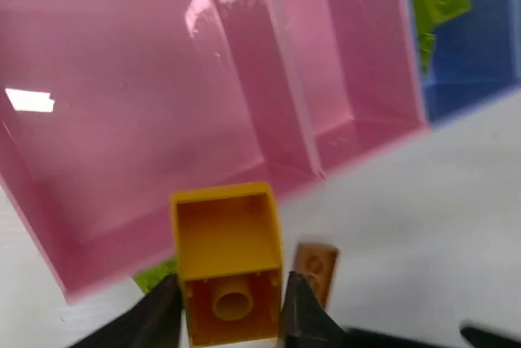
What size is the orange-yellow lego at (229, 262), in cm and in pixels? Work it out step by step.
Physical span ≈ 5.2 cm
Edge pixels: (221, 187), (238, 340)
Span in pixels = √((238 - 221)² + (340 - 187)²) = 154 px
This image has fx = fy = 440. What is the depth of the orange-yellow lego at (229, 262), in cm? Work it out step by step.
Distance from the camera = focal length × physical span / span in pixels = 440 × 5.2 / 154 = 14.9 cm
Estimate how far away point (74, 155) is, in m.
0.260
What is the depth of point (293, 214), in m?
0.322
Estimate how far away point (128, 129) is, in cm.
26.6
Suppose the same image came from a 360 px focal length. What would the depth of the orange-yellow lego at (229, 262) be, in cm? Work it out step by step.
Distance from the camera = focal length × physical span / span in pixels = 360 × 5.2 / 154 = 12.2 cm
